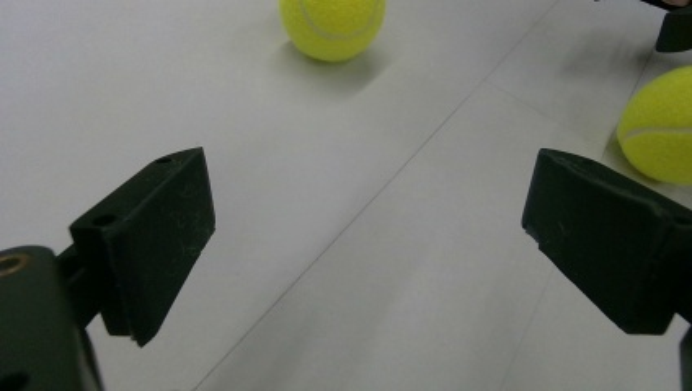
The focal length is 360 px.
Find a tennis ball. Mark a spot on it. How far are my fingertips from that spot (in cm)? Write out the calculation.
Where the fingertips would meet: at (361, 180), depth ≈ 10.8 cm
Tennis ball: at (332, 26), depth ≈ 20.1 cm
Ahead = object depth - fingertip depth = 20.1 - 10.8 = 9.3 cm
Right of the fingertips ≈ -1.3 cm
Down from the fingertips ≈ -9.2 cm
Distance = √(ahead² + right² + down²) = √(9.3² + (-1.3)² + (-9.2)²) = 13.1 cm
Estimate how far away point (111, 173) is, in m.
0.17
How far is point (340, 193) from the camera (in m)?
0.18
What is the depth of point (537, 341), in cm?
15.4
